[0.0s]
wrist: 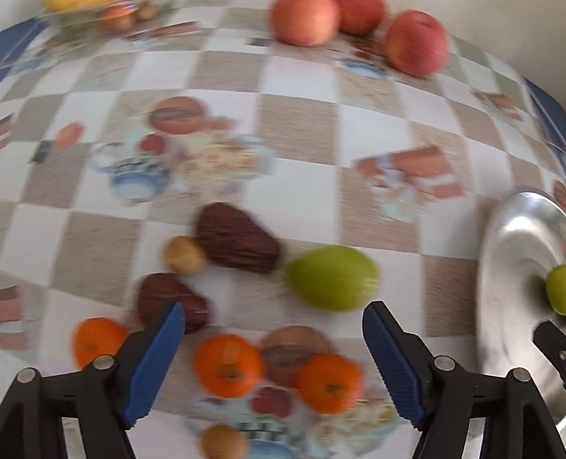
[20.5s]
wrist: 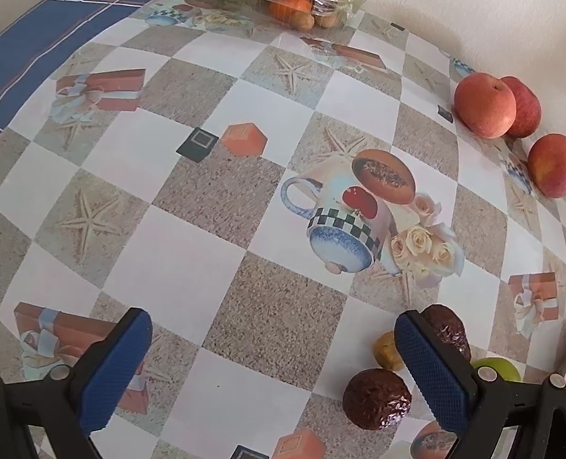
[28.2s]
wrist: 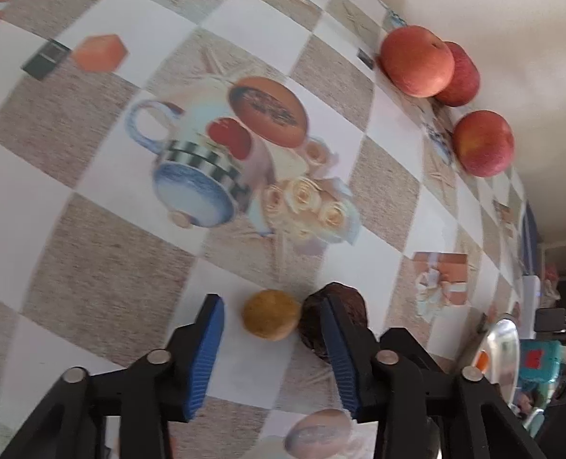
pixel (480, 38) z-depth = 26.7 cm
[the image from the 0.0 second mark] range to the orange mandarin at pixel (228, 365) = 13.3 cm
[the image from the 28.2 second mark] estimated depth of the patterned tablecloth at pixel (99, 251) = 10.9 cm
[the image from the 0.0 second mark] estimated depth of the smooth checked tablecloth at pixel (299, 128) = 22.2 cm
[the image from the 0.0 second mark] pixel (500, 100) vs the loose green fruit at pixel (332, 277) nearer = the loose green fruit at pixel (332, 277)
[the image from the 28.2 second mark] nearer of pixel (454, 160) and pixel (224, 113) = pixel (224, 113)
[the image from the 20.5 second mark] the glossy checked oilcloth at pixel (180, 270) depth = 15.7 cm
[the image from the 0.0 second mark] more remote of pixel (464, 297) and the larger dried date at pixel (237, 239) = pixel (464, 297)
